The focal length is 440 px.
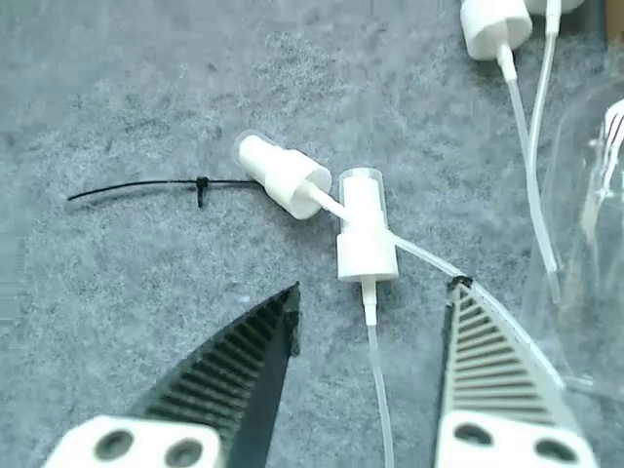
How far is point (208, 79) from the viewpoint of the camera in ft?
0.715

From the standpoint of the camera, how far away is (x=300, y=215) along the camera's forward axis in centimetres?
17.5

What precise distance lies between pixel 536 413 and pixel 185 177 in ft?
0.588

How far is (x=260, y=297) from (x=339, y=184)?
2.38 inches

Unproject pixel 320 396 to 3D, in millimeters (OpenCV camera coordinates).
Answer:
(3, 66, 180)

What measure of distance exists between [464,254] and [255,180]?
0.096 meters

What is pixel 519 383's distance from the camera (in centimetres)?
8.8

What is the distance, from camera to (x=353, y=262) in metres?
0.162

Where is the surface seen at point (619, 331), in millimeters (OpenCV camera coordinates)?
(106, 34, 152)

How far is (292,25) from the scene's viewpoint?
207 mm

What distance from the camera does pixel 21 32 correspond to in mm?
265

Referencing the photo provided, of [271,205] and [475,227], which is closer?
[475,227]

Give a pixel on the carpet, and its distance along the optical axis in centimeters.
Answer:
(147, 88), 22.9 centimeters

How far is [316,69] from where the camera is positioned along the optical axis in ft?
0.657

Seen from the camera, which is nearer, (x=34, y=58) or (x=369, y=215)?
(x=369, y=215)

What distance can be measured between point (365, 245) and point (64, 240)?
6.50 inches

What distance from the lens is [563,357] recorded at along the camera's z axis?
6.14 inches
